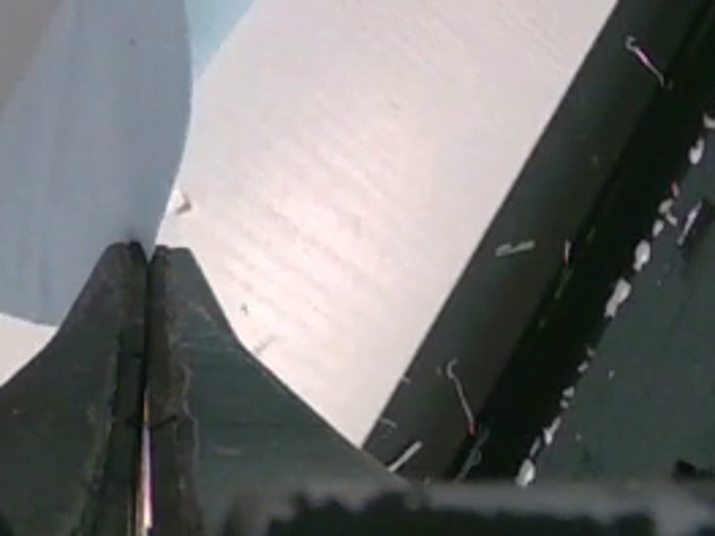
pixel [324, 104] z distance from camera: 284 mm
depth at pixel [572, 504]: 36 mm
pixel [574, 91] range from camera: 332 mm
